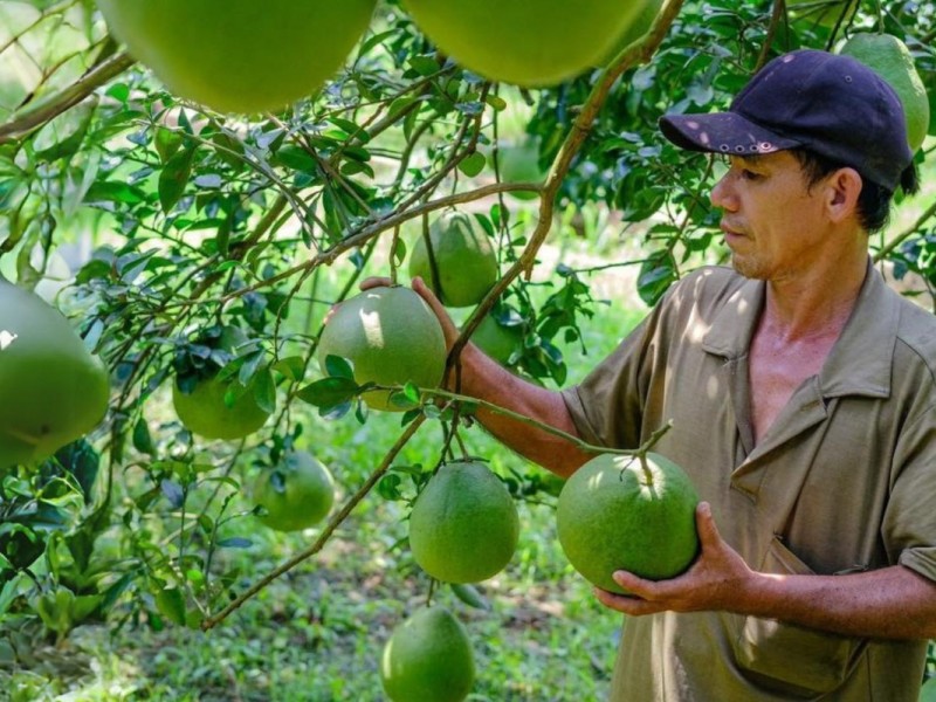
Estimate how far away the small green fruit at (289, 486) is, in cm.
268.4
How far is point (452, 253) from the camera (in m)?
2.004
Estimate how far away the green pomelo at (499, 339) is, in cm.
230.1
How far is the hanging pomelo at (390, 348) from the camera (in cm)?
152.7
